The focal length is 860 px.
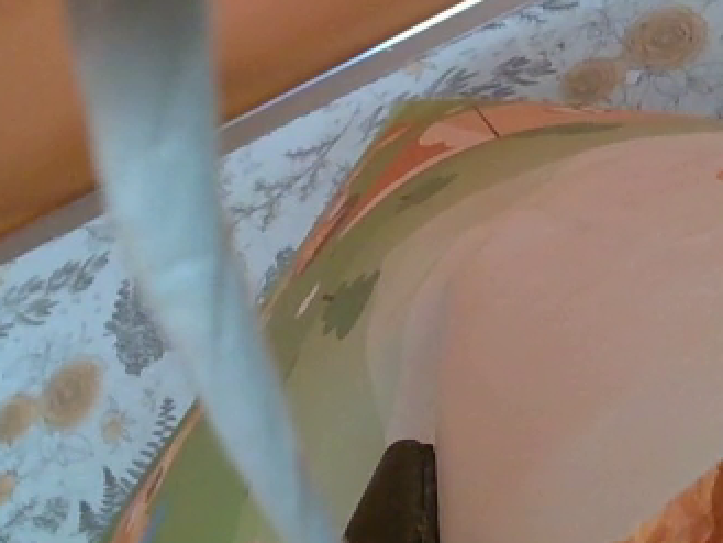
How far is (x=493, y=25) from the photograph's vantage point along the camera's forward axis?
444 millimetres

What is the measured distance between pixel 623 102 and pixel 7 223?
419 mm

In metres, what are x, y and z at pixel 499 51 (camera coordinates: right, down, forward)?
(0.072, -0.114, 0.434)

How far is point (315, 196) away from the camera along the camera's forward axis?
0.455 metres

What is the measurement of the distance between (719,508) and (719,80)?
0.662 feet

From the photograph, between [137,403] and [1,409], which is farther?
[1,409]

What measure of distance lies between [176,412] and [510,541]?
1.263ft

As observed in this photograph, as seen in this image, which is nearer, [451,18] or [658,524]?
[658,524]

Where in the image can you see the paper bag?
(662, 300)

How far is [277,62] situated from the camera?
511mm

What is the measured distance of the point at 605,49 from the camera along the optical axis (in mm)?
403

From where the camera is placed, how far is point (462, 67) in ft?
1.445

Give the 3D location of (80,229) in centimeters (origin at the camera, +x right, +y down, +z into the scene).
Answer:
(-17.1, -2.7, 53.7)

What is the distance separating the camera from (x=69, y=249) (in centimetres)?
53.3

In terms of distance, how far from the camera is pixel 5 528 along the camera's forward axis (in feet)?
1.511

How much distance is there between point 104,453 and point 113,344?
2.40 inches

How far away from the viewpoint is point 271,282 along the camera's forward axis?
44.4 centimetres

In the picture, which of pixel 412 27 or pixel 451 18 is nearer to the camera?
pixel 451 18
